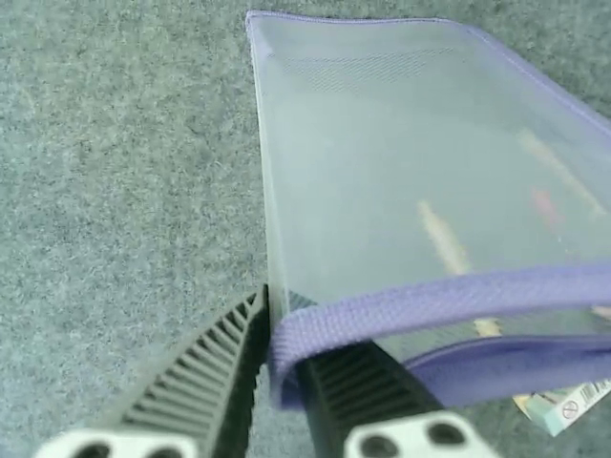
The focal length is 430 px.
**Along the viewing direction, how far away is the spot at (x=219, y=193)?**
Maybe 259 mm.

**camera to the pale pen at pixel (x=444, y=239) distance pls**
The depth is 259 mm.

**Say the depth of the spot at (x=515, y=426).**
It's about 258 mm away.

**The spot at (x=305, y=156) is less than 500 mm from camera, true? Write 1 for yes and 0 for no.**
1

